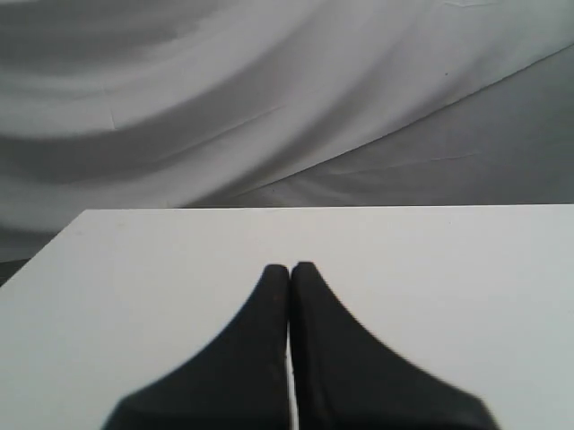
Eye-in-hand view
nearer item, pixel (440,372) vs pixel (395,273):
Pixel (440,372)
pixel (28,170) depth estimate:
127cm
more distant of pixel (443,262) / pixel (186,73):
Pixel (186,73)
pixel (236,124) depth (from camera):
120cm
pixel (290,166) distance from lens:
127cm
